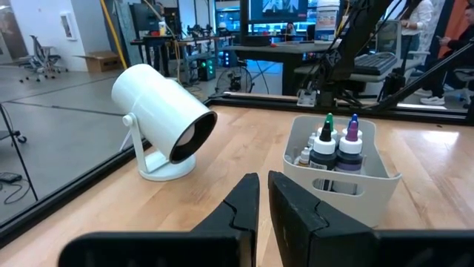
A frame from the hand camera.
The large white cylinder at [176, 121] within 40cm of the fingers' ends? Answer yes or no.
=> yes
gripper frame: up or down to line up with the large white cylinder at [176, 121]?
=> down
